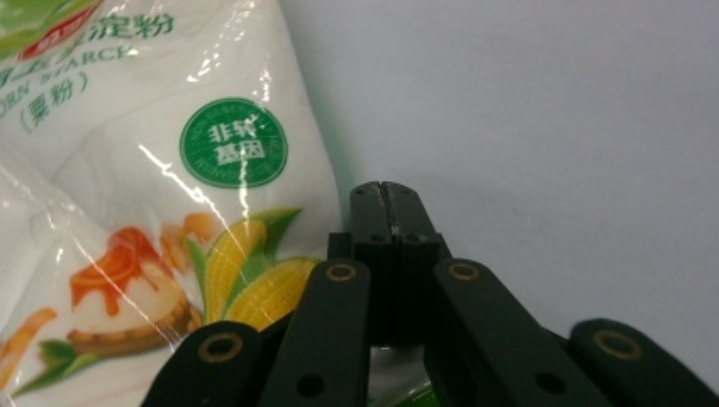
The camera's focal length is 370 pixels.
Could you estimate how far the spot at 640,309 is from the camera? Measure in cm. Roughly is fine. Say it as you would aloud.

twelve centimetres

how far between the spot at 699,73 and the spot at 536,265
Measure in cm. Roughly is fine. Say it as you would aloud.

nine centimetres

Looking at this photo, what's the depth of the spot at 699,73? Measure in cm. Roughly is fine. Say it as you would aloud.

twelve centimetres

